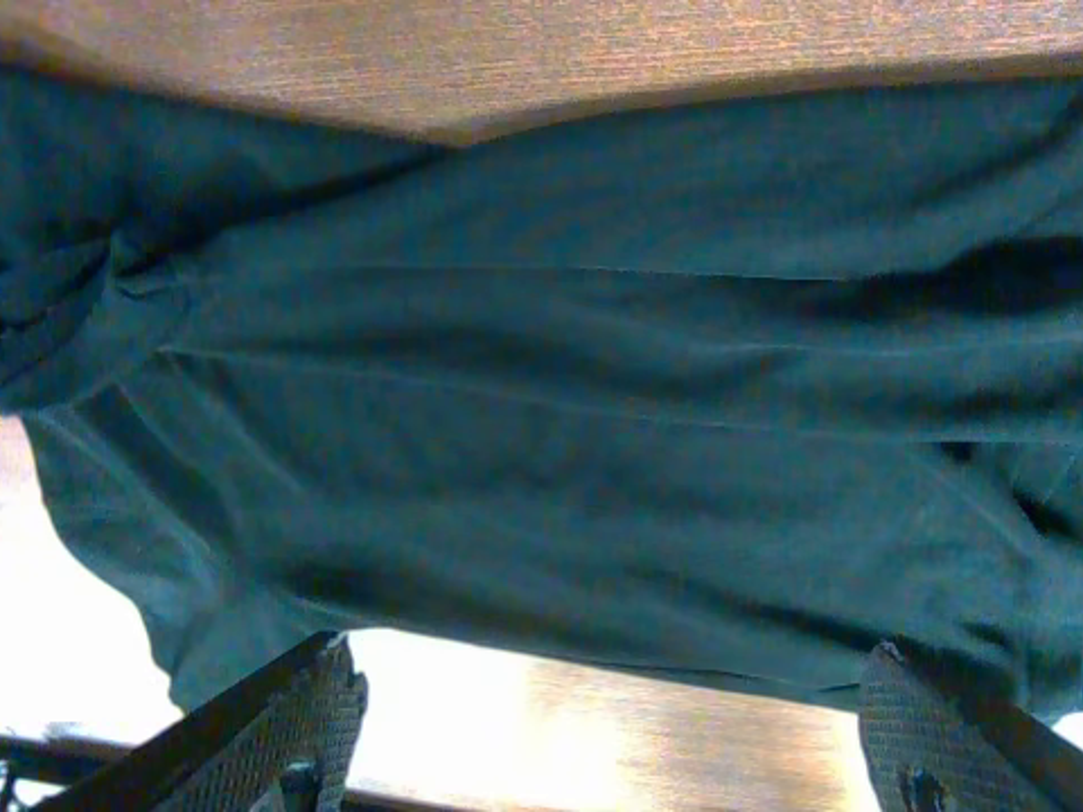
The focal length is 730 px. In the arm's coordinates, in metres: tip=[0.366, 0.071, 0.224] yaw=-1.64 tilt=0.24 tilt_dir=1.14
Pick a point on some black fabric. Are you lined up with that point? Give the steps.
Black fabric: pixel (639, 393)
Going straight down, the gripper lands at: (733, 314)
Offset right in the picture ~ -0.038 m
Offset up in the picture ~ -0.040 m
Picture right, in the arm's axes = (cos(yaw), sin(yaw)) = (cos(-1.64), sin(-1.64)) = (-0.069, -0.998)
Picture up, in the arm's axes = (-sin(yaw), cos(yaw)) = (0.998, -0.069)
Move = offset right * picture right + offset up * picture up = -0.038 * (-0.069, -0.998) + (-0.040) * (0.998, -0.069) = (-0.037, 0.041) m
Goal = tip + move = (0.366, 0.071) + (-0.037, 0.041) = (0.329, 0.112) m
Length of the move = sqrt((-0.037)**2 + 0.041**2) = 0.055 m
Lined up (within 0.02 m)? 0.055 >= 0.02, so no
